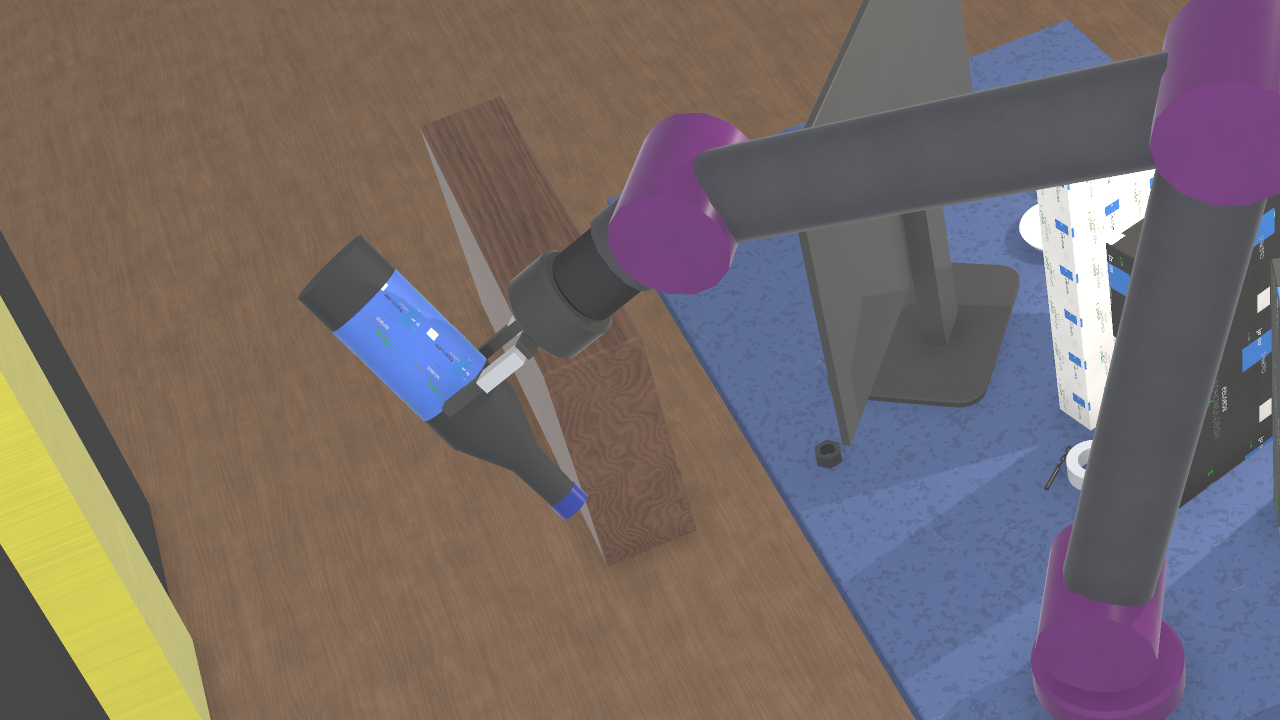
Input: Give the depth of the nut at pixel (827, 449) relative to the camera.
1) 2.0 m
2) 1.5 m
3) 2.9 m
4) 1.0 m
Output: 1
Input: Give the depth of point (901, 366) relative to the camera.
1) 1.3 m
2) 2.1 m
Output: 2
Input: Give the depth of point (793, 285) relative to the camera.
1) 0.8 m
2) 2.3 m
3) 1.3 m
4) 3.9 m
Output: 2
Input: Give the depth of point (911, 350) relative to the camera.
1) 4.6 m
2) 2.1 m
Output: 2
Input: Give the depth of the monitor at pixel (902, 248) relative to the camera.
1) 4.2 m
2) 2.0 m
Output: 2
